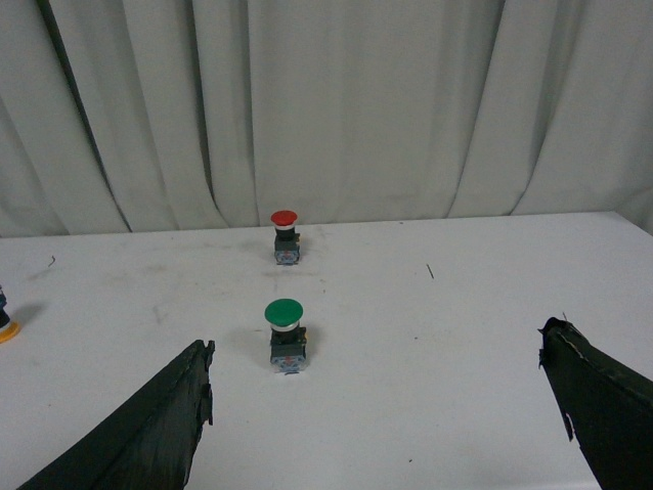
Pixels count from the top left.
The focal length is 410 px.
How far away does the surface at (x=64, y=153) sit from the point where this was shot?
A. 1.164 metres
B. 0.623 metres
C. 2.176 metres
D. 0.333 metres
B.
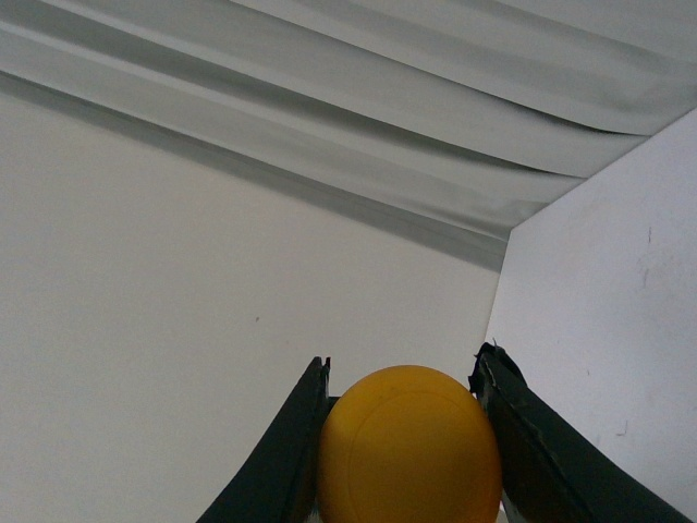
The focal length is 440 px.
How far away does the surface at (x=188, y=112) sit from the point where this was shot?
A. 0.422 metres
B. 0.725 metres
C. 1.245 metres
B.
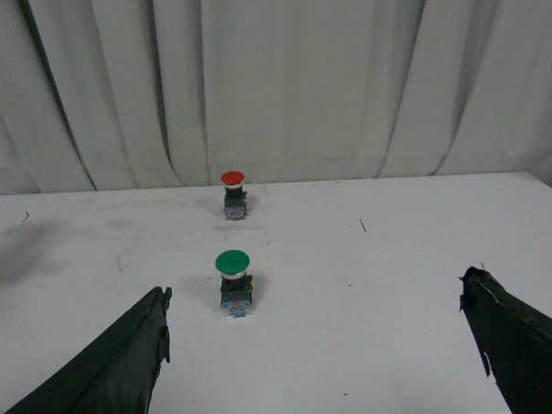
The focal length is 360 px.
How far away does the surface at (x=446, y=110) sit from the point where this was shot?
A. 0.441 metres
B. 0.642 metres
B.
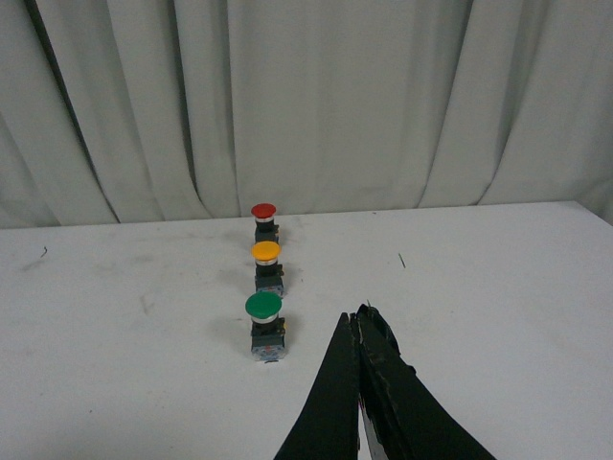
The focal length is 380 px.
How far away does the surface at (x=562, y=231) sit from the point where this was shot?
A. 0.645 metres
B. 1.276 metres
A.
